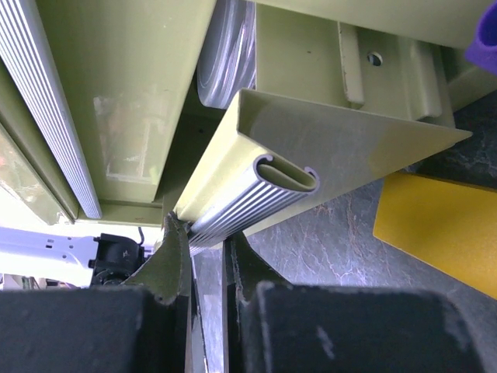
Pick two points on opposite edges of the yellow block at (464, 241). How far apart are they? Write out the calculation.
Actual span ~ 2.5 cm
Edge pixels: (457, 278), (475, 186)
Apparent span = sqrt((475 - 457)**2 + (278 - 186)**2) = 94 px
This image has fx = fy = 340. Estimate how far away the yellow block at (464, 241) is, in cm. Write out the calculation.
Distance from the camera = focal length * actual span / apparent span = 340 * 2.5 / 94 = 9.0 cm
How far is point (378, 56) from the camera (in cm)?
8.1
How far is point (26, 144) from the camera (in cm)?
14.1
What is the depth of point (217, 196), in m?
0.093
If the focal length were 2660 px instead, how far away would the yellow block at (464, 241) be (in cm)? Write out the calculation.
Distance from the camera = focal length * actual span / apparent span = 2660 * 2.5 / 94 = 70.7 cm
